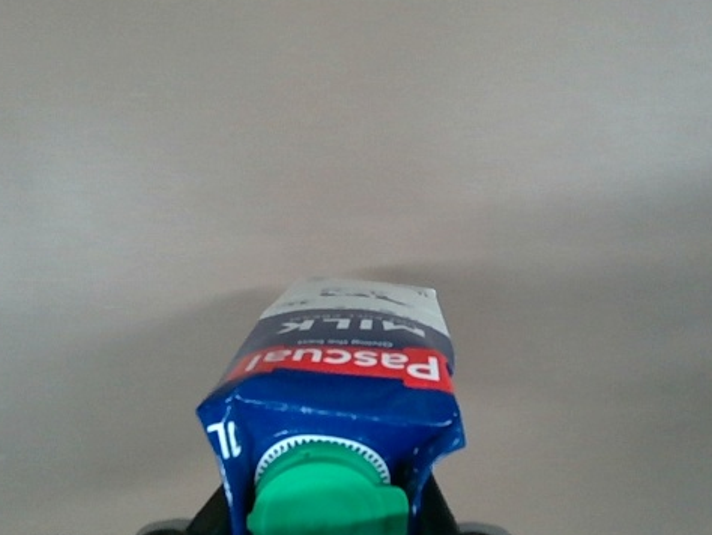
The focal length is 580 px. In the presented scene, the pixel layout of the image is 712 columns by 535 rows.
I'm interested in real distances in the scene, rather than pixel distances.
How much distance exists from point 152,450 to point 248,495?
0.965ft

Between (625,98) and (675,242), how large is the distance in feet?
0.34

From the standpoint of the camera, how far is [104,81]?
1.229 feet

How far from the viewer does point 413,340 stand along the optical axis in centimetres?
17.5

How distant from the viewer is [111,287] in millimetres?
386

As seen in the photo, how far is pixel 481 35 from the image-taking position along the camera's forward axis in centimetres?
37.9

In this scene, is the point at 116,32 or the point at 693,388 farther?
the point at 693,388

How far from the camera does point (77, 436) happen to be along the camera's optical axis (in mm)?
394

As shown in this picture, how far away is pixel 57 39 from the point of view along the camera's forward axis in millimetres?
372

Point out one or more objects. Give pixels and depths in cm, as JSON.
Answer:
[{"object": "milk", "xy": [343, 380], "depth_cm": 14.2}]

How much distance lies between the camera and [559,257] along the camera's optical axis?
393mm

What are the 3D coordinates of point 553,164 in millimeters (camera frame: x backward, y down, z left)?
(-388, -68, -132)

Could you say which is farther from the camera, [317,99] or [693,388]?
[693,388]

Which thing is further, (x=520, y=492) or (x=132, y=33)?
(x=520, y=492)

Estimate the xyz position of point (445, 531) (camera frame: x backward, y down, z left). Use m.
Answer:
(-0.123, 0.057, -0.019)

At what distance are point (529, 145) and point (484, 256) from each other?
0.08 metres

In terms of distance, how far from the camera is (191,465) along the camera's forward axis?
39.8 centimetres

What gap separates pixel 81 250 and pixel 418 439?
31.9 centimetres
